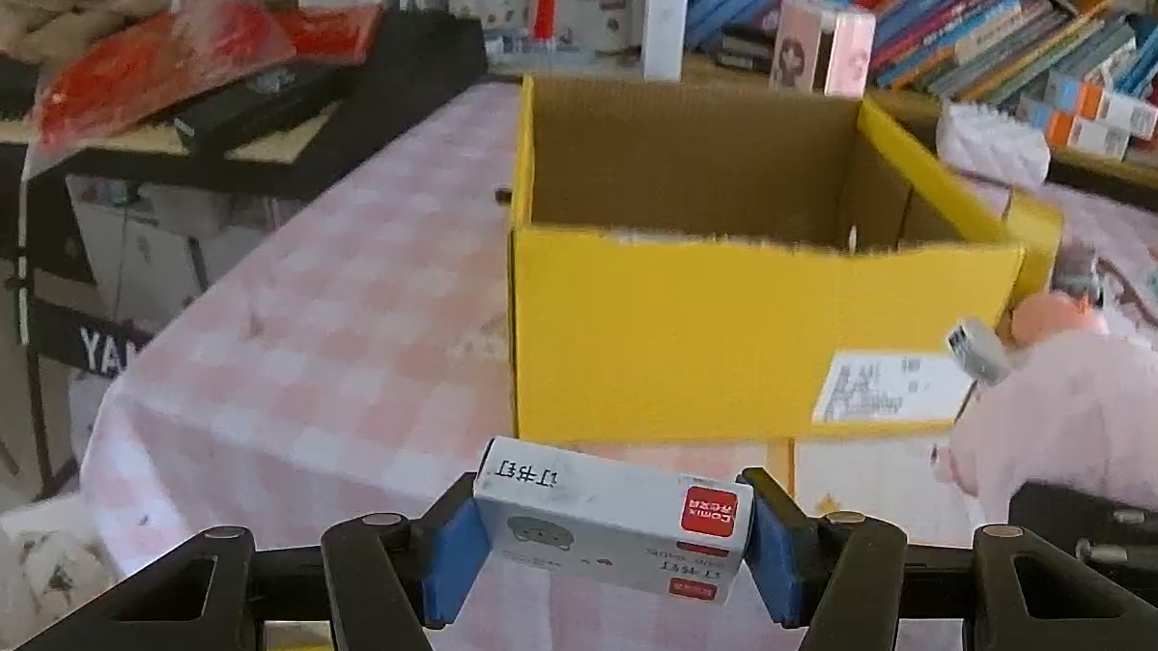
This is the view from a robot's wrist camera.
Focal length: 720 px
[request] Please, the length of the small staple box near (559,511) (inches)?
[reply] 1.9 in
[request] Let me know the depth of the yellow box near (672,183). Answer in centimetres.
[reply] 49.7 cm
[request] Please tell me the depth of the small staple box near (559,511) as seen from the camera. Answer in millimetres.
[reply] 121 mm
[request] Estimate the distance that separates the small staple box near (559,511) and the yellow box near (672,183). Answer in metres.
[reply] 0.398 m
